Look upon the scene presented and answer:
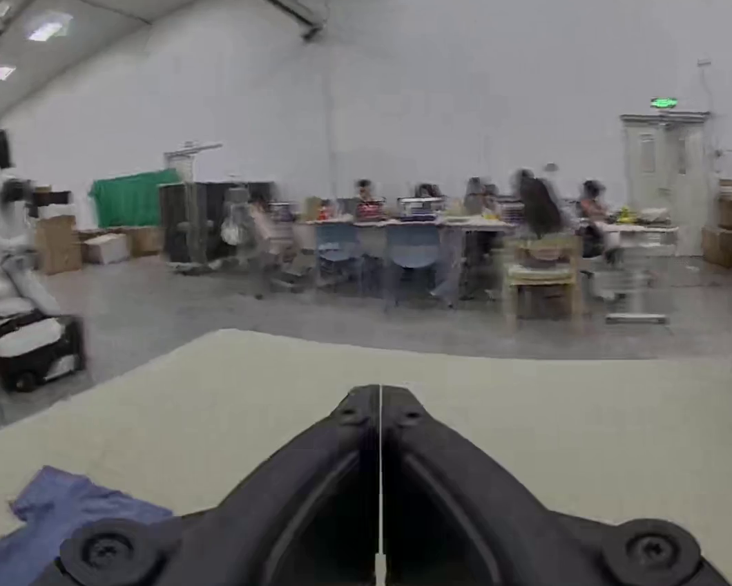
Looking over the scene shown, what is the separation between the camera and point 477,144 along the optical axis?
5385 mm

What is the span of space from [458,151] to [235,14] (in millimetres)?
5264

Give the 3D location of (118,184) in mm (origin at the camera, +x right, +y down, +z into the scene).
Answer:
(-5796, -2292, 7754)

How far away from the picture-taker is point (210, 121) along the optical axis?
692.5 centimetres

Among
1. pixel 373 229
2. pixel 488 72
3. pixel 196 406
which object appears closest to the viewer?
pixel 196 406

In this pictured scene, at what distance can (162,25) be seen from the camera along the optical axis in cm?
676.3

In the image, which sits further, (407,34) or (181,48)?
(181,48)

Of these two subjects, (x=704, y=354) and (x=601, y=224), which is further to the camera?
(x=601, y=224)

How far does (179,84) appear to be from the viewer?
697.5cm

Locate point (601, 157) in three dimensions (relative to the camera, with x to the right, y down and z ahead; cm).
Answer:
(343.6, -185.8, 480.5)

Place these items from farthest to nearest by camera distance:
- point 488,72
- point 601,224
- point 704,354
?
point 488,72
point 601,224
point 704,354

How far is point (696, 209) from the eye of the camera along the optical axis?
4.534 meters

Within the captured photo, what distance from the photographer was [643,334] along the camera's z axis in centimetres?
245.4

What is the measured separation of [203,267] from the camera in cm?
537.9

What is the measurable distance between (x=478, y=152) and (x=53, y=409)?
5.743 meters

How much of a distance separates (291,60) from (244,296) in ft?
14.800

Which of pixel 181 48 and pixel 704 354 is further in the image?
pixel 181 48

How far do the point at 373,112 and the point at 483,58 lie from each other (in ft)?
6.410

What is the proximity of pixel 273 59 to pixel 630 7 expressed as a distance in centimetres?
621.4

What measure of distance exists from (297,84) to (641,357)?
6.425 metres

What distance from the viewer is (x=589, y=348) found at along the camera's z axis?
7.769 ft

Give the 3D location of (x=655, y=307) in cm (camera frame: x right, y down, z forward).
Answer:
(263.2, 22.9, 297.6)

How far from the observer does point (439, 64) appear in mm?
5253
